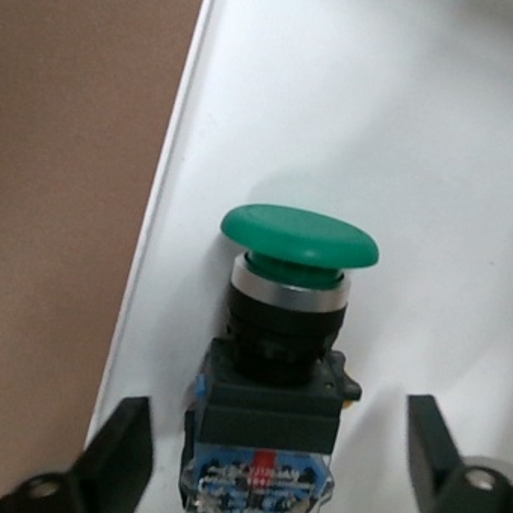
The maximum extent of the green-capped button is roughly 35mm.
